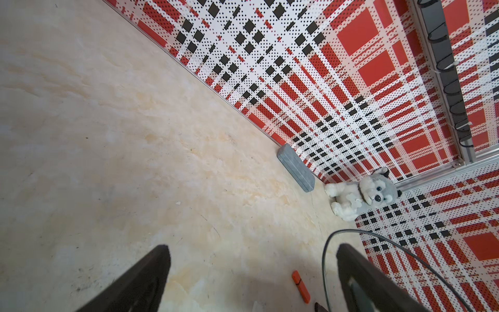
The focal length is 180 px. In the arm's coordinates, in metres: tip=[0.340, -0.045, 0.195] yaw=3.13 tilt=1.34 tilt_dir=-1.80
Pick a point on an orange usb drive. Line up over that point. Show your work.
Orange usb drive: at (300, 286)
Going straight down, the gripper lands at: (136, 297)
Error right in the picture ≈ 0.305 m
Error up in the picture ≈ 0.045 m
Picture right, in the arm's axes = (cos(yaw), sin(yaw)) = (cos(3.13), sin(3.13)) = (-1.000, 0.012)
Picture up, in the arm's axes = (-sin(yaw), cos(yaw)) = (-0.012, -1.000)
Move = error right * picture right + error up * picture up = 0.305 * (-1.000, 0.012) + 0.045 * (-0.012, -1.000) = (-0.306, -0.041) m
Target = tip + move = (0.340, -0.045) + (-0.306, -0.041) = (0.034, -0.086) m
Length of the move = sqrt((-0.306)^2 + (-0.041)^2) = 0.309 m
Lined up to begin with (within 0.02 m)? 0.309 >= 0.02, so no
